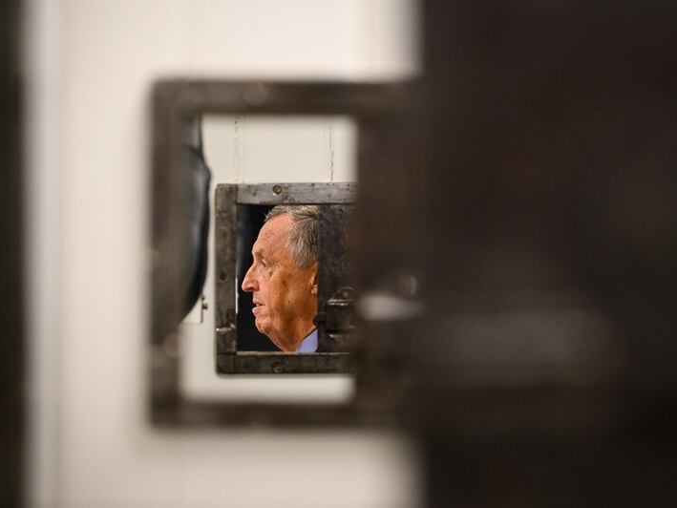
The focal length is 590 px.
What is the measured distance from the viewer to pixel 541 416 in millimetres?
340

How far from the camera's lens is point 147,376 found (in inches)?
26.2

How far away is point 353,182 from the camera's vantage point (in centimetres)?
105

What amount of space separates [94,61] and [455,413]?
1.93ft

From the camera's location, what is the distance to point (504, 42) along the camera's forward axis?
0.34 metres

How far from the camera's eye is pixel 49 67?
2.18 ft

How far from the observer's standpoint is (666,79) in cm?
33

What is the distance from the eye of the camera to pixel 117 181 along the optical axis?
700 mm

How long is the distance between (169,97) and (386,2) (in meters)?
0.27

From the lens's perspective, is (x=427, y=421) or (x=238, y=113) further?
(x=238, y=113)

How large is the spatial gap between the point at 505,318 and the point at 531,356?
27 mm

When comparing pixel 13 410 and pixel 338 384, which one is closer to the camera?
pixel 13 410

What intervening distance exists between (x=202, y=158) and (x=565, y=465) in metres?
0.63

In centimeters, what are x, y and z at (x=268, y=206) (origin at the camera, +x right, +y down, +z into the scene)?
(-13, -9, 110)

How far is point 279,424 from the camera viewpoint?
0.66 m

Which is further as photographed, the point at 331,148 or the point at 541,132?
the point at 331,148

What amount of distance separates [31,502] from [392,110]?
0.46 metres

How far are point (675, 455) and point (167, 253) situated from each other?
1.69 ft

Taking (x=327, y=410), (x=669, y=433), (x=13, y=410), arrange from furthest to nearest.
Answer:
1. (x=327, y=410)
2. (x=13, y=410)
3. (x=669, y=433)

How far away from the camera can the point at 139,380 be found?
686mm

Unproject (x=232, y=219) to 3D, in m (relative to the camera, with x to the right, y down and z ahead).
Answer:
(-0.17, -0.06, 0.96)

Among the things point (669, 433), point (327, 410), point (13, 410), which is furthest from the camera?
point (327, 410)

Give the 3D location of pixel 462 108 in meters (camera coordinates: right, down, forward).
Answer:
(0.07, -0.08, 0.34)
